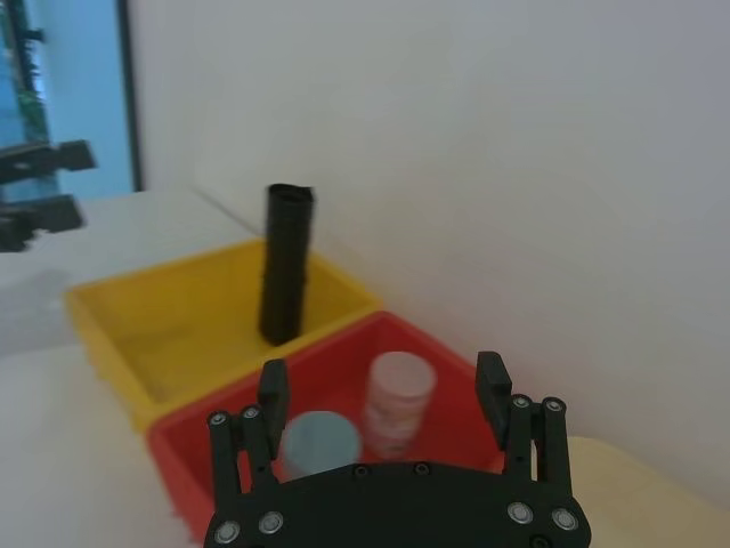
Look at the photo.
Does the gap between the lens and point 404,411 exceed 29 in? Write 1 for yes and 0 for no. 0
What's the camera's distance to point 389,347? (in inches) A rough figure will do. approx. 17 in
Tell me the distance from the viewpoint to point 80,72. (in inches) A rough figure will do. approx. 40 in
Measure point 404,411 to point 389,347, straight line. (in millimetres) approx. 100 mm
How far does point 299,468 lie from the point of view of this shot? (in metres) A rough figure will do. approx. 0.27 m
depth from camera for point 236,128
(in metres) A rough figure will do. approx. 0.63 m
